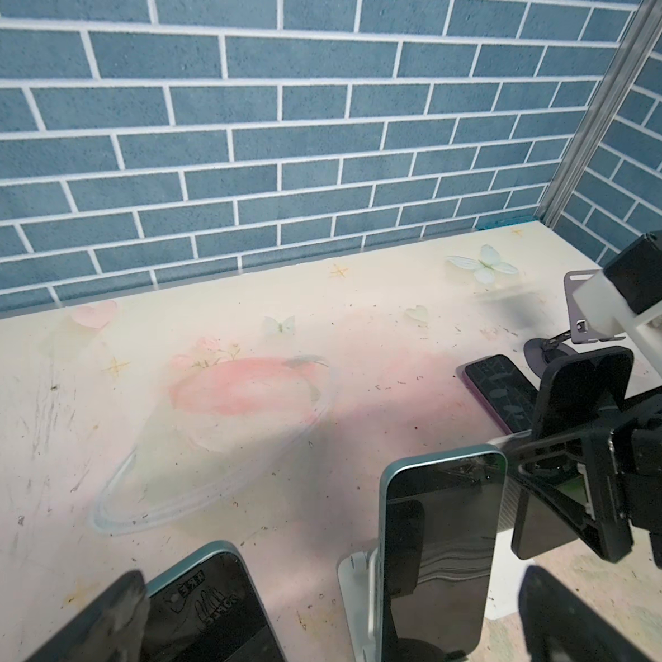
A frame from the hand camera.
Would a robot that picked up the phone at (443, 490) and carried it to the grey oval-footed metal stand at (357, 571) need to move it farther from the camera or closer to the camera? Answer: Farther
Which horizontal direction in the frame should the gripper slide to get away from the grey oval-footed metal stand at (357, 571)? Answer: Left
The phone at (443, 490) right of jaws? Return a boolean. Answer: True
